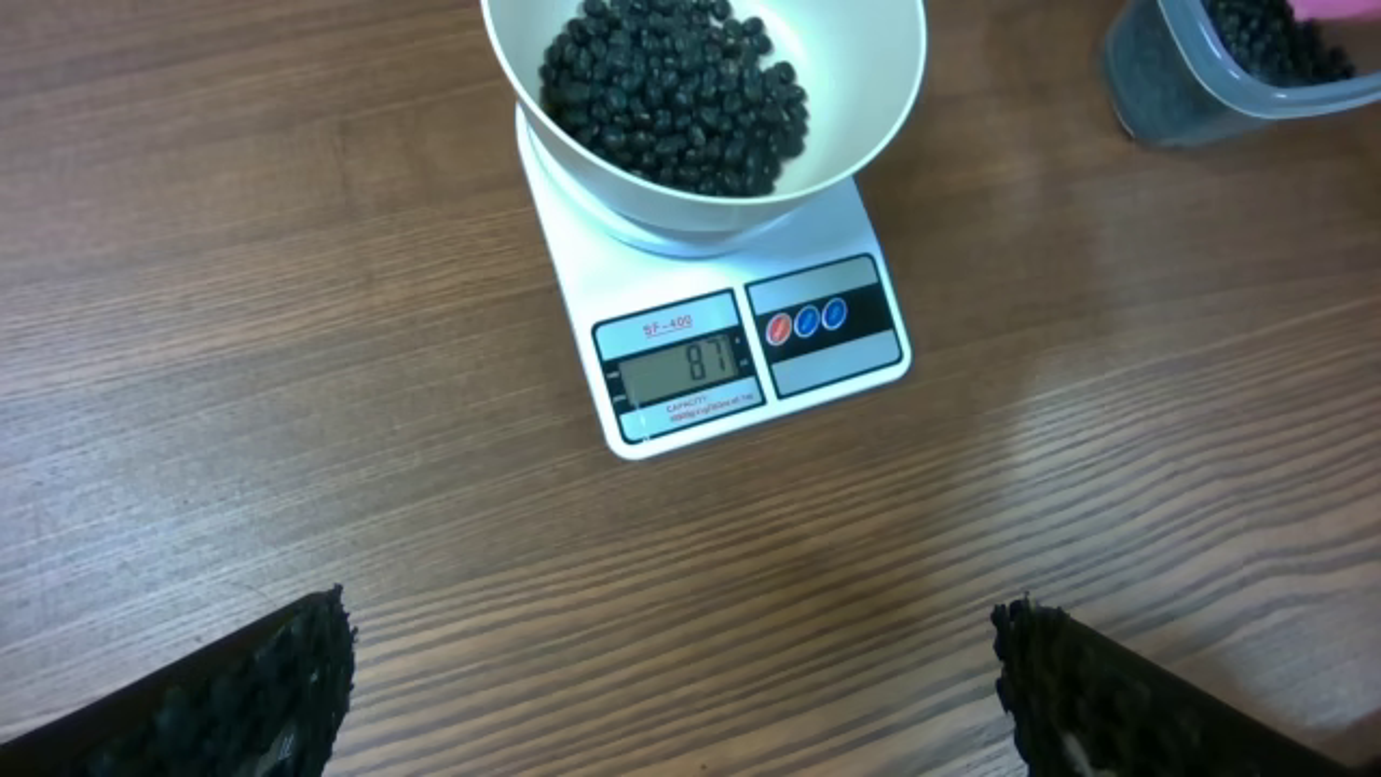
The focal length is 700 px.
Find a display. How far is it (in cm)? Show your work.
Location: (678, 370)
Edges: (624, 385), (731, 354)
Apparent size = sqrt((731 - 624)**2 + (385 - 354)**2) = 111 px
Real size ~ 5.1 cm
Distance from the camera = focal length * real size / apparent size = 700 * 5.1 / 111 = 32.2 cm
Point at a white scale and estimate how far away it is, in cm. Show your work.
Location: (741, 326)
Edges: (564, 289), (860, 202)
Apparent size = sqrt((860 - 564)**2 + (289 - 202)**2) = 309 px
Real size ~ 14.9 cm
Distance from the camera = focal length * real size / apparent size = 700 * 14.9 / 309 = 33.8 cm
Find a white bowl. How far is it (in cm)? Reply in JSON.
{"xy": [851, 42], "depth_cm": 30.4}
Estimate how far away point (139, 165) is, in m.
0.306
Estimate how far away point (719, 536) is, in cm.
32.0
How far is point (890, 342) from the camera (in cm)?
33.4
